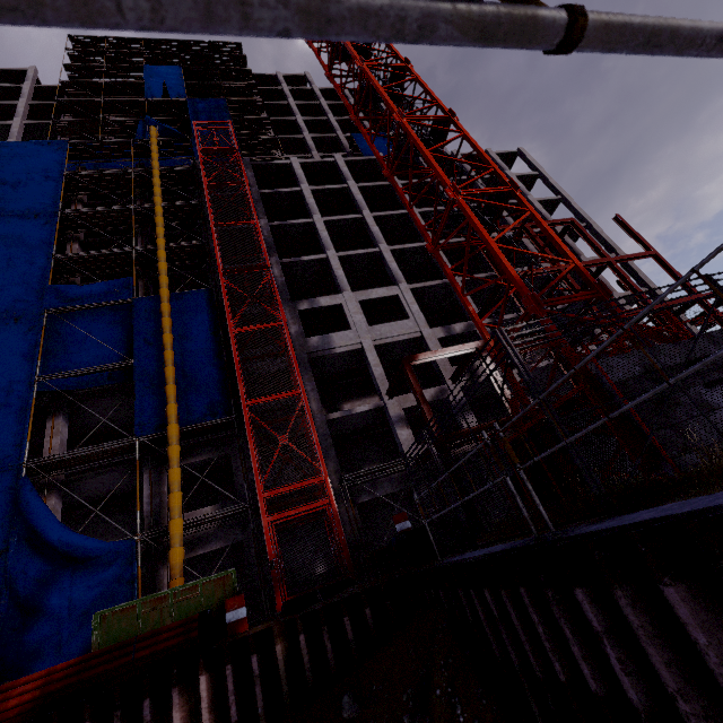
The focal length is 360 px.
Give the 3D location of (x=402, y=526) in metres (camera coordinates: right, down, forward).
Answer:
(1.51, 6.07, 13.25)

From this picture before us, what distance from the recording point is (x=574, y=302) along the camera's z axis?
1005cm

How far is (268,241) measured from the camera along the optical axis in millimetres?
25375

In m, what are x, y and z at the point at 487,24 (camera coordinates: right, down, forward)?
(0.12, -0.32, 0.34)

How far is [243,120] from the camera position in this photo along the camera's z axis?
3856cm

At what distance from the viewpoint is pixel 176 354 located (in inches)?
699

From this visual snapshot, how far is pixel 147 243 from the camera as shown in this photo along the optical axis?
78.0 feet

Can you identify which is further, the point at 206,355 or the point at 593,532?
the point at 206,355

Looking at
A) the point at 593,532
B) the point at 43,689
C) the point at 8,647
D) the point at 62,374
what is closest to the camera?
the point at 593,532

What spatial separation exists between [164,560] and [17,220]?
21131mm

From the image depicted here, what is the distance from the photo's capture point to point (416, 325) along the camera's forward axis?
2322 cm

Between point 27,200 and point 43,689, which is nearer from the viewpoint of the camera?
point 43,689

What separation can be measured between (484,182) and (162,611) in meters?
38.8

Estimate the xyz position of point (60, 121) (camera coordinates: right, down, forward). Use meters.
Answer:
(-28.24, -22.52, 33.91)

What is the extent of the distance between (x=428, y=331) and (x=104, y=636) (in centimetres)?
1961

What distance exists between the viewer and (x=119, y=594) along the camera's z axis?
12438 mm

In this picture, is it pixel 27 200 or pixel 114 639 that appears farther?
pixel 27 200

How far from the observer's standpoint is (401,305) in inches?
960

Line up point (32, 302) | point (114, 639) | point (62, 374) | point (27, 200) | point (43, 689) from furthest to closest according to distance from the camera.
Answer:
point (27, 200)
point (32, 302)
point (62, 374)
point (114, 639)
point (43, 689)

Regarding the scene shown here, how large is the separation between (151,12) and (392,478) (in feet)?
61.1

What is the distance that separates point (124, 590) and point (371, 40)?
16851mm

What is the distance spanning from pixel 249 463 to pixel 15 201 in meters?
21.7

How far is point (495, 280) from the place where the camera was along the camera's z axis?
432 inches
